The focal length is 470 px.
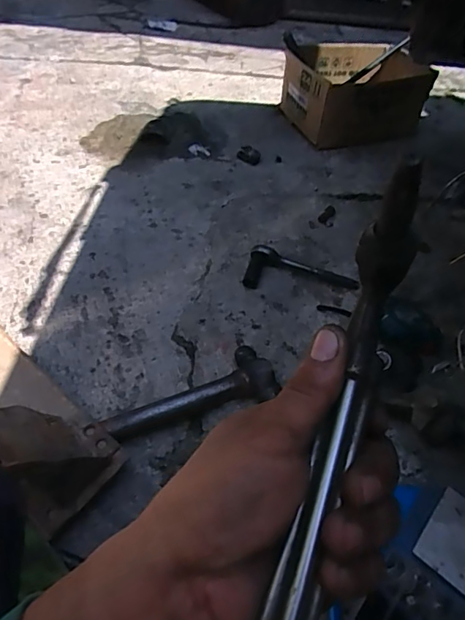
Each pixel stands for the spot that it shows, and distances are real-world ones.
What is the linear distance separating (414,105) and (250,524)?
1.460 meters

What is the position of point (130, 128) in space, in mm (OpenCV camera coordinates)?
(-290, -516, 1343)

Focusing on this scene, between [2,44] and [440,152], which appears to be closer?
[440,152]

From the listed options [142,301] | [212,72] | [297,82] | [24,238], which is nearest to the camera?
[142,301]

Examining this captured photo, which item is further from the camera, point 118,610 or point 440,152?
point 440,152

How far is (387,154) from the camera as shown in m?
1.284

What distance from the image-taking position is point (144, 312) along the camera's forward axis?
2.817ft

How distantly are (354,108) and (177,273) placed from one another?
2.472ft

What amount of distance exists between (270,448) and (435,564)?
1.464ft

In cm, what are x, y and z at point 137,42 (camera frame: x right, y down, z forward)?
(-37.0, -104.7, 184.8)

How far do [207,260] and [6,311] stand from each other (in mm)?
382

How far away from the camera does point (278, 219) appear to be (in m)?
1.000

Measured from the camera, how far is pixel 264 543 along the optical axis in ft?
0.590

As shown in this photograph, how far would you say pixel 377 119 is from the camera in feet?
4.443

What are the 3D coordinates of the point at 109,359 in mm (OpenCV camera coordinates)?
(-204, 82, 783)

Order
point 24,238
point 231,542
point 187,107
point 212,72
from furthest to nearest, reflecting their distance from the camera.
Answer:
point 212,72
point 187,107
point 24,238
point 231,542

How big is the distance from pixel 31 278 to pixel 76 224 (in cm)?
17.7

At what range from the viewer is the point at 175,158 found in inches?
48.74

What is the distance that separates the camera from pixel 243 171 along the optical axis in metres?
1.215

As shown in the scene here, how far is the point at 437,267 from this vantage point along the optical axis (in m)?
0.936

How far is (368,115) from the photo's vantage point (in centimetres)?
133.3

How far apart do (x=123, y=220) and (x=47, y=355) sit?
0.389m

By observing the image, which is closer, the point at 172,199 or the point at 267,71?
the point at 172,199
